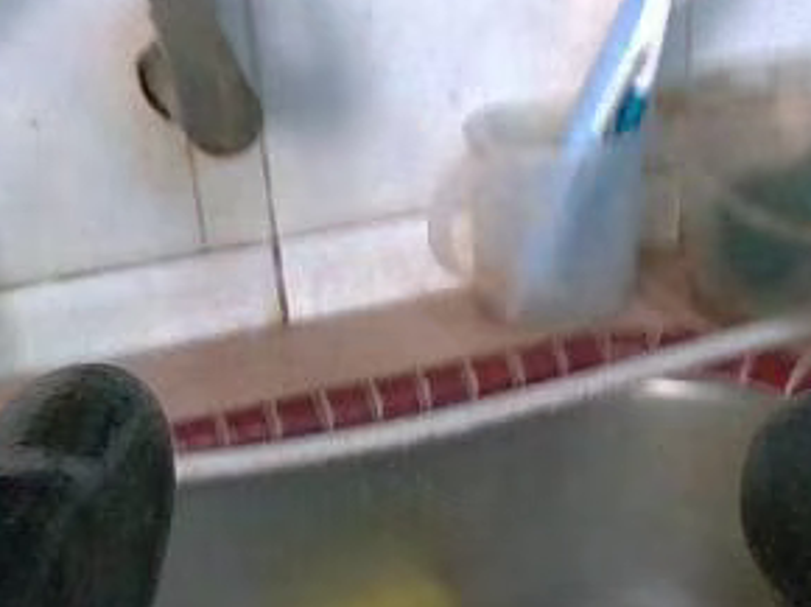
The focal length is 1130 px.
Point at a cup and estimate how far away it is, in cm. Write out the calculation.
Location: (535, 222)
Edge pixels: (524, 322), (548, 105)
Size in pixels = √((548 − 524)² + (322 − 105)²) = 218 px
Real size ≈ 8.7 cm
Depth = focal length × real size ÷ size in pixels = 1130 × 8.7 ÷ 218 = 45.1 cm
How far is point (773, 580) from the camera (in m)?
0.10
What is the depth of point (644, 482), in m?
0.45
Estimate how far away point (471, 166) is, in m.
0.45
